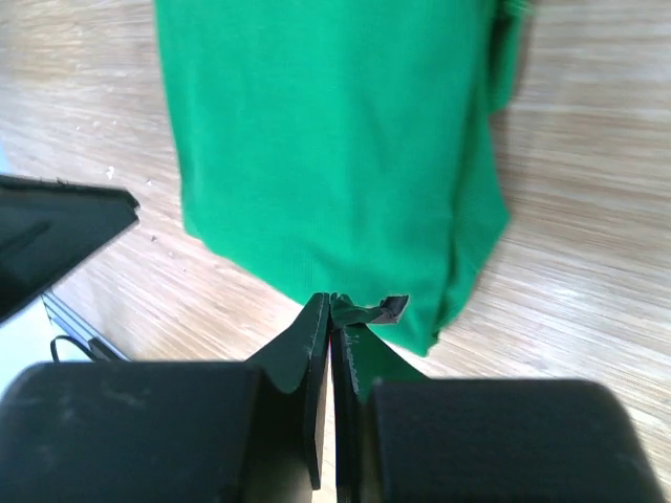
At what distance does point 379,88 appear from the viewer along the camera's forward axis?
163 millimetres

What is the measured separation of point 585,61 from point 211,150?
0.604ft

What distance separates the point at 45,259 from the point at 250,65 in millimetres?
136

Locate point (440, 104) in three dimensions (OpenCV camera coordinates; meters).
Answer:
(0.038, -0.054, 0.151)

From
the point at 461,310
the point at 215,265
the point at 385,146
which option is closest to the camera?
the point at 385,146

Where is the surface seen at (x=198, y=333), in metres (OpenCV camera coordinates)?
(-0.129, 0.077, 0.380)

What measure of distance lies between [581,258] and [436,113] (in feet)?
0.248

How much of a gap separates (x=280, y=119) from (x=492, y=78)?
3.86 inches

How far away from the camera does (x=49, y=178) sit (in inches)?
19.27

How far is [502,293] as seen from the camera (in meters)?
0.175

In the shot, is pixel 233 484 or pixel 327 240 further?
pixel 327 240

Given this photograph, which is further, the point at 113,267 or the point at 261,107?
the point at 113,267

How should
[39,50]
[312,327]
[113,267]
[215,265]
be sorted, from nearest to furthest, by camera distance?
[312,327] < [215,265] < [39,50] < [113,267]

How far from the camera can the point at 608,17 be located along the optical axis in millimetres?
122

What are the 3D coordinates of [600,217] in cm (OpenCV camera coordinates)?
(9.2, -1.2, 14.2)

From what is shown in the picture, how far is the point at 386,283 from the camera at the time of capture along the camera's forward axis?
0.618ft

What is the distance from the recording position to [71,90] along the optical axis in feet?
1.206

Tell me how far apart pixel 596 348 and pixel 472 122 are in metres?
0.100

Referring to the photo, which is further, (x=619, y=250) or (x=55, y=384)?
(x=619, y=250)

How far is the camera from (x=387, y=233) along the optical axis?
0.179m

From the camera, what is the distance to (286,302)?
0.275m

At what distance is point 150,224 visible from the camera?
0.363 metres

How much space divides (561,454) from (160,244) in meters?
0.376
